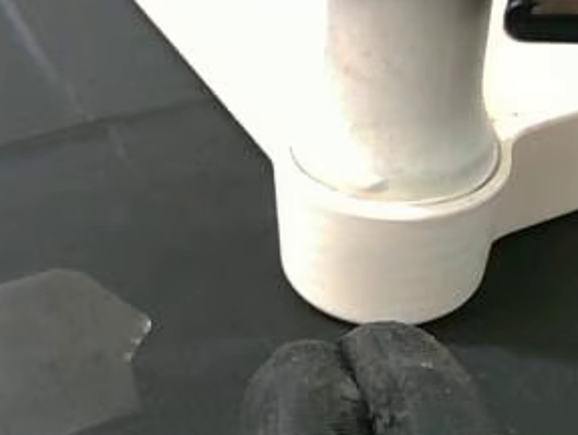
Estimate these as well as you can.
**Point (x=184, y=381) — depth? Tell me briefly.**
By my estimate, point (x=184, y=381) is 0.181m from the camera.

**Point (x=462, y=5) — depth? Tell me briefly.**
By my estimate, point (x=462, y=5) is 0.144m from the camera.

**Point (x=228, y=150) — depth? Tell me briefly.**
By my estimate, point (x=228, y=150) is 0.254m from the camera.

